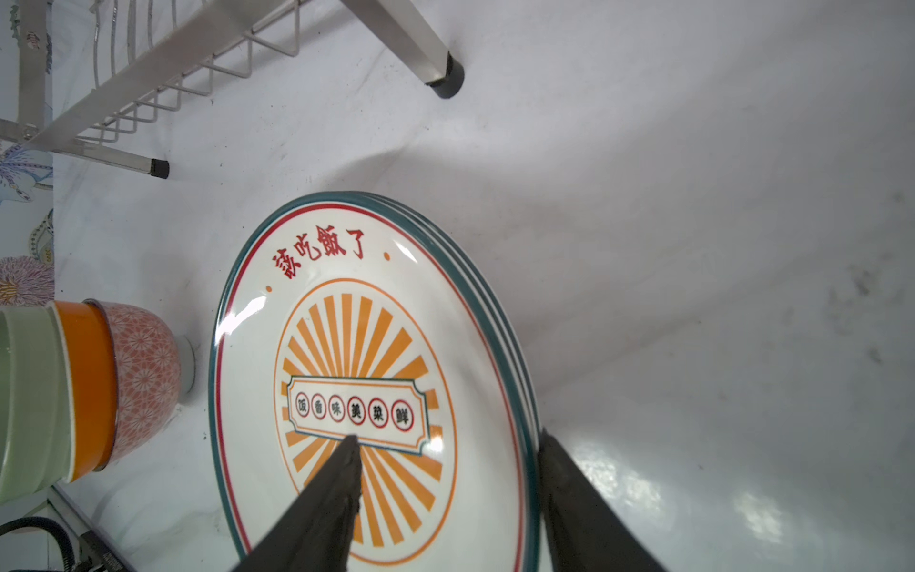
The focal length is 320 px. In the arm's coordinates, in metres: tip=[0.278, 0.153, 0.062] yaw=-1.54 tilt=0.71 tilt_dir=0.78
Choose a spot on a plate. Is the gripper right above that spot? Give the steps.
Plate: at (363, 338)
Spot straight below the gripper: (477, 420)
Offset right in the picture ≈ -0.062 m
Offset up in the picture ≈ 0.021 m
Picture right, in the arm's axes = (cos(yaw), sin(yaw)) = (cos(-1.54), sin(-1.54)) = (0.031, -1.000)
Picture up, in the arm's axes = (-sin(yaw), cos(yaw)) = (1.000, 0.031)
Move = offset right × picture right + offset up × picture up = -0.062 × (0.031, -1.000) + 0.021 × (1.000, 0.031) = (0.019, 0.063) m
Target = tip + move = (0.278, 0.153) + (0.019, 0.063) = (0.297, 0.216) m
Length of the move = √(0.019² + 0.063²) = 0.066 m
Lined up (within 0.02 m)? 0.066 ≥ 0.02, so no
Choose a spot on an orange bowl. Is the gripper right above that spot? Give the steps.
Orange bowl: at (81, 318)
Spot straight below the gripper: (477, 420)
Offset right in the picture ≈ -0.267 m
Offset up in the picture ≈ 0.023 m
Picture right, in the arm's axes = (cos(yaw), sin(yaw)) = (cos(-1.54), sin(-1.54)) = (0.031, -1.000)
Picture up, in the arm's axes = (-sin(yaw), cos(yaw)) = (1.000, 0.031)
Move = offset right × picture right + offset up × picture up = -0.267 × (0.031, -1.000) + 0.023 × (1.000, 0.031) = (0.015, 0.268) m
Target = tip + move = (0.278, 0.153) + (0.015, 0.268) = (0.293, 0.421) m
Length of the move = √(0.015² + 0.268²) = 0.268 m
Lined up (within 0.02 m)? 0.268 ≥ 0.02, so no
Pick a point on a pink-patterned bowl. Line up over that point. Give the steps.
Pink-patterned bowl: at (150, 354)
Spot straight below the gripper: (477, 420)
Offset right in the picture ≈ -0.251 m
Offset up in the picture ≈ -0.003 m
Picture right, in the arm's axes = (cos(yaw), sin(yaw)) = (cos(-1.54), sin(-1.54)) = (0.031, -1.000)
Picture up, in the arm's axes = (-sin(yaw), cos(yaw)) = (1.000, 0.031)
Move = offset right × picture right + offset up × picture up = -0.251 × (0.031, -1.000) + (-0.003) × (1.000, 0.031) = (-0.011, 0.251) m
Target = tip + move = (0.278, 0.153) + (-0.011, 0.251) = (0.267, 0.404) m
Length of the move = √((-0.011)² + 0.251²) = 0.251 m
Already lined up (within 0.02 m)? 0.251 ≥ 0.02, so no
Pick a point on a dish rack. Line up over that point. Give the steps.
Dish rack: at (144, 88)
Spot straight below the gripper: (477, 420)
Offset right in the picture ≈ -0.141 m
Offset up in the picture ≈ 0.129 m
Picture right, in the arm's axes = (cos(yaw), sin(yaw)) = (cos(-1.54), sin(-1.54)) = (0.031, -1.000)
Picture up, in the arm's axes = (-sin(yaw), cos(yaw)) = (1.000, 0.031)
Move = offset right × picture right + offset up × picture up = -0.141 × (0.031, -1.000) + 0.129 × (1.000, 0.031) = (0.125, 0.145) m
Target = tip + move = (0.278, 0.153) + (0.125, 0.145) = (0.403, 0.298) m
Length of the move = √(0.125² + 0.145²) = 0.191 m
Already lined up (within 0.02 m)? 0.191 ≥ 0.02, so no
